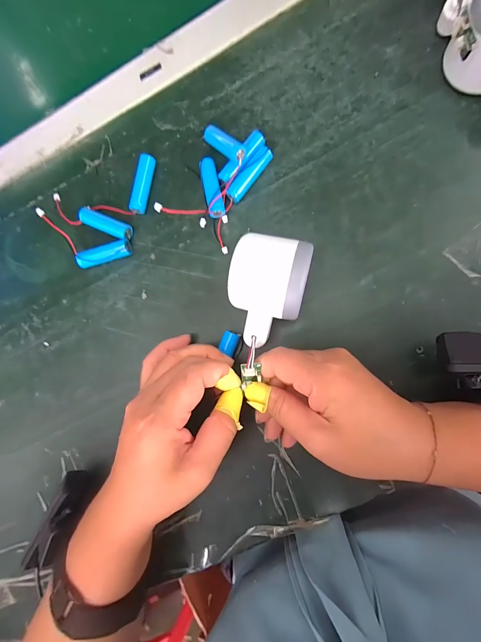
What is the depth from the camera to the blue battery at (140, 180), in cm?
27.7
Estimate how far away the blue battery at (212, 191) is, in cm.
26.4
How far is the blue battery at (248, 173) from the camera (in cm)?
26.3
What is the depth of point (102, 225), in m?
0.274
